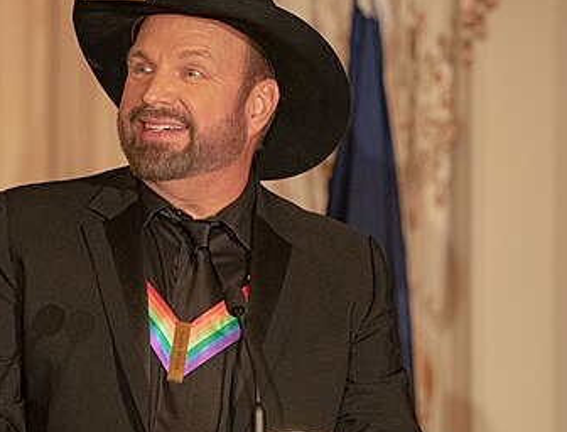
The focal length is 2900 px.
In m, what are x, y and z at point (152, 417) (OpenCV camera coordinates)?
(-0.16, 0.25, 3.64)

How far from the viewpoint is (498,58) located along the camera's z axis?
350 inches

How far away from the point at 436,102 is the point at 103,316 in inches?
205

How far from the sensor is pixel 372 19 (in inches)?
319

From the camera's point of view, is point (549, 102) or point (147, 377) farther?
point (549, 102)

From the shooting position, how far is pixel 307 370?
3.71 metres

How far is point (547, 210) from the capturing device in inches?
348

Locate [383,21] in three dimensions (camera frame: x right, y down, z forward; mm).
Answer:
(296, -575, 8580)

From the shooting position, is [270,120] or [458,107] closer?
[270,120]

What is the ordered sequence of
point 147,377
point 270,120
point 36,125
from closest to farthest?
point 147,377, point 270,120, point 36,125

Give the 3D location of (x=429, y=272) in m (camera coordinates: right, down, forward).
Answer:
(0.44, 0.17, 8.78)

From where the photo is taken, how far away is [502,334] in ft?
28.8

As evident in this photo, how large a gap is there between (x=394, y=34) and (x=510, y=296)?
2.84 ft

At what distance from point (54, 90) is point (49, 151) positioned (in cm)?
19

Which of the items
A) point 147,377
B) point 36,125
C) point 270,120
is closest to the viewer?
point 147,377

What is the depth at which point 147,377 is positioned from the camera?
140 inches

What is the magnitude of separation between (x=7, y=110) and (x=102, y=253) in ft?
16.2

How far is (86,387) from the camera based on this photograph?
11.8 feet

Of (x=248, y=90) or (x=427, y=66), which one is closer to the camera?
(x=248, y=90)

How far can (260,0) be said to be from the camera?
4058 millimetres

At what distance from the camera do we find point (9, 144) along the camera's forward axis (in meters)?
8.63

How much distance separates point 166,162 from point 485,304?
5028 millimetres

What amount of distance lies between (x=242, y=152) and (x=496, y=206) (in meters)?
4.85
